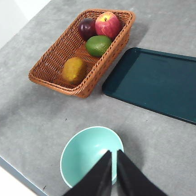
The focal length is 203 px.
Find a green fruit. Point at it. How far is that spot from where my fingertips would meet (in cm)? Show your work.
Where the fingertips would meet: pixel (115, 156), depth ~ 12.3 cm
Green fruit: pixel (98, 45), depth ~ 52.6 cm
Forward = object depth - fingertip depth = 52.6 - 12.3 = 40.3 cm
Right of the fingertips ~ -3.9 cm
Down from the fingertips ~ -19.1 cm
Distance = sqrt(forward**2 + right**2 + down**2) = sqrt(40.3**2 + (-3.9)**2 + (-19.1)**2) = 44.8 cm
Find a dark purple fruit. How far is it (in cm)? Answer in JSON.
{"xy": [86, 28], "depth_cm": 56.9}
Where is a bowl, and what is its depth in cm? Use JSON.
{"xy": [87, 156], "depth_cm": 41.2}
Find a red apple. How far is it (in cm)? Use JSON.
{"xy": [107, 25], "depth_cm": 53.2}
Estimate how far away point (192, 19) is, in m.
0.552
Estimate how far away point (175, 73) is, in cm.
46.8
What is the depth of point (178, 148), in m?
0.377
